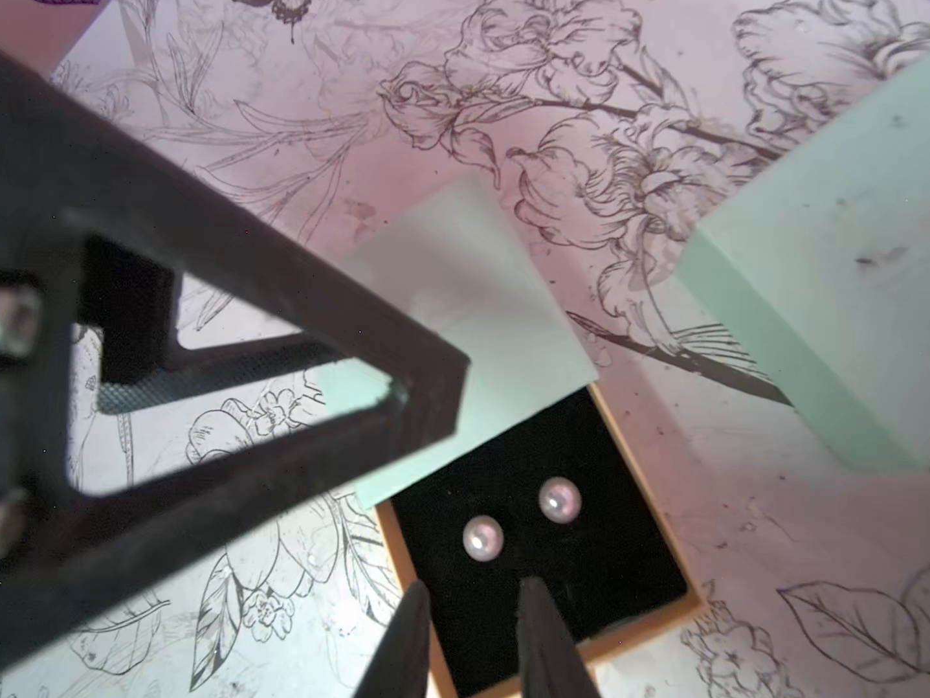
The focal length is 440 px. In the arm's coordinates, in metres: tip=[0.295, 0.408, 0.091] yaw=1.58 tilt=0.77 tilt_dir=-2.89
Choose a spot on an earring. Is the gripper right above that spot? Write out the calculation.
Earring: at (558, 491)
Going straight down, the gripper lands at: (514, 565)
Error right in the picture ~ 0.016 m
Error up in the picture ~ 0.024 m
Picture right, in the arm's axes = (cos(yaw), sin(yaw)) = (cos(1.58), sin(1.58)) = (-0.009, 1.000)
Picture up, in the arm's axes = (-sin(yaw), cos(yaw)) = (-1.000, -0.009)
Move = error right * picture right + error up * picture up = 0.016 * (-0.009, 1.000) + 0.024 * (-1.000, -0.009) = (-0.024, 0.016) m
Goal = tip + move = (0.295, 0.408) + (-0.024, 0.016) = (0.271, 0.424) m
Length of the move = sqrt((-0.024)**2 + 0.016**2) = 0.029 m
Lined up (within 0.02 m)? 0.029 >= 0.02, so no
